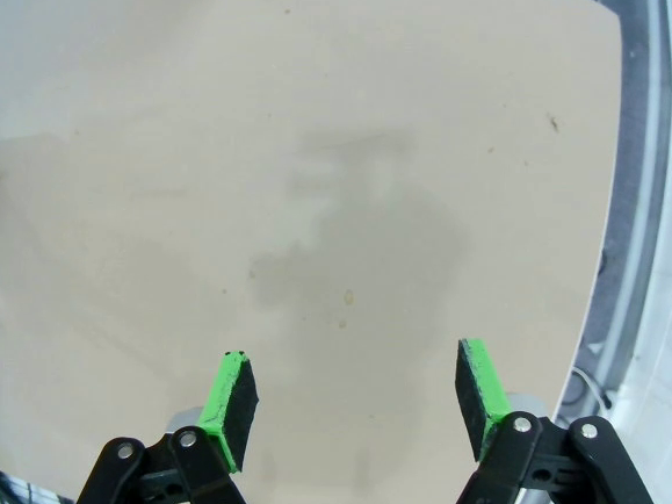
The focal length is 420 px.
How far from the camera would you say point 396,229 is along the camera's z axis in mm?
319

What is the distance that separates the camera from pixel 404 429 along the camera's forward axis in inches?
13.59

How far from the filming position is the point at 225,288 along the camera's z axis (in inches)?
12.58

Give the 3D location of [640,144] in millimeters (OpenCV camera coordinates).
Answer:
(952, -347, 1050)

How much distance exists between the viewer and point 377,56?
299 millimetres

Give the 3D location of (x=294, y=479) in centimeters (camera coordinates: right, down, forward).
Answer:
(-4.0, 20.9, 34.8)

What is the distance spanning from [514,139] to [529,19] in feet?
0.373

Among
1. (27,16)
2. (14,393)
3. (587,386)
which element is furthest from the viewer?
(587,386)

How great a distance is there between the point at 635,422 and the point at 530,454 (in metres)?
1.296

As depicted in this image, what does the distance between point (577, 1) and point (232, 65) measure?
0.315 m

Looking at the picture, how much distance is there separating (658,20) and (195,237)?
1.849 m

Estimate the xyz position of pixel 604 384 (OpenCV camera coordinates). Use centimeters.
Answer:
(79.4, 39.0, 102.7)

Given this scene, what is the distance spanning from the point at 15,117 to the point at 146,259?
0.626ft

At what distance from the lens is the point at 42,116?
29.0cm

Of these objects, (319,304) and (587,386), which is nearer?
(319,304)

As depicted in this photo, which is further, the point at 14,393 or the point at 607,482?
the point at 14,393

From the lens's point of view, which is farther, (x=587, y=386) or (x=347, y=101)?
(x=587, y=386)

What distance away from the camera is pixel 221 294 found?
1.050ft

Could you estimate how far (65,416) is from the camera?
330mm

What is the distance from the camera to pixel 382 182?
0.314 meters

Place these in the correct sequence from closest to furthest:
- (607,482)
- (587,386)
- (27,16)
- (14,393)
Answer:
(607,482) → (27,16) → (14,393) → (587,386)

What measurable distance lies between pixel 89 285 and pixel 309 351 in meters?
0.195

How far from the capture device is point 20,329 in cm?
31.5
